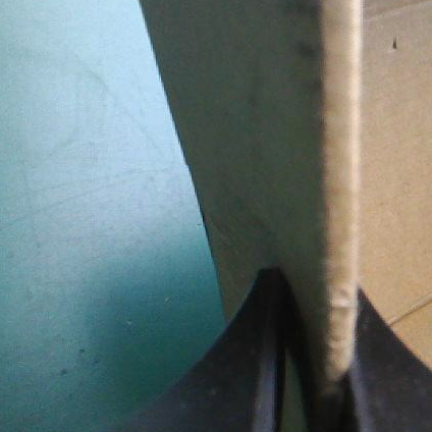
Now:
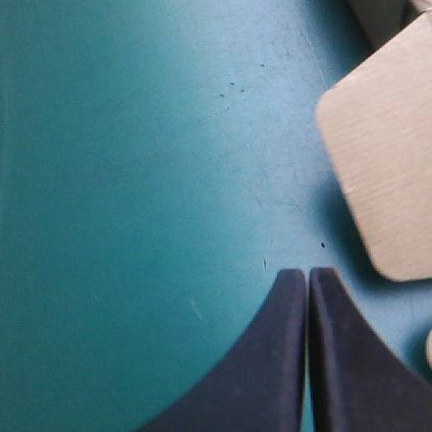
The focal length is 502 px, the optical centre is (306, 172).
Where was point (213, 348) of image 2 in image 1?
out of view
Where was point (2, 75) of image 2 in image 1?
out of view
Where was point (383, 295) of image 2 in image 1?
out of view
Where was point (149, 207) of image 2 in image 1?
out of view
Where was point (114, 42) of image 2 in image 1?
out of view
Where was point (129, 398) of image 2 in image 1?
out of view
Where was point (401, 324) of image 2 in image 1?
out of view
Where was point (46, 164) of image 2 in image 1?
out of view
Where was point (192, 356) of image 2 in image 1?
out of view
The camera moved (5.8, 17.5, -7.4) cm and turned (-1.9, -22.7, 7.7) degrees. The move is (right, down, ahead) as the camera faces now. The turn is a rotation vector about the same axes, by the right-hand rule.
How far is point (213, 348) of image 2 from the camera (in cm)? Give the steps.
Match in image 1: out of view, so can't triangulate
Depth by eye ≈ 33.0 cm
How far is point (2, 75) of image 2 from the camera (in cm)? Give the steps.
Match in image 1: out of view, so can't triangulate
Depth by eye ≈ 39.9 cm
